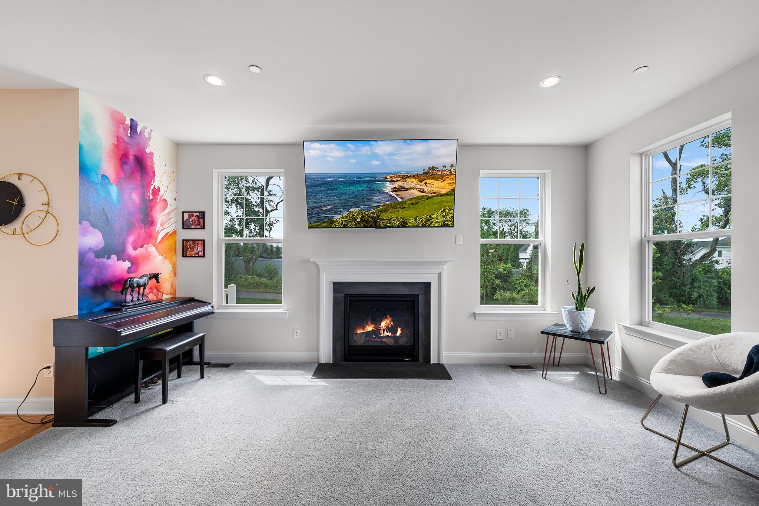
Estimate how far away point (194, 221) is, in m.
3.448
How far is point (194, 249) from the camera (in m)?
3.443
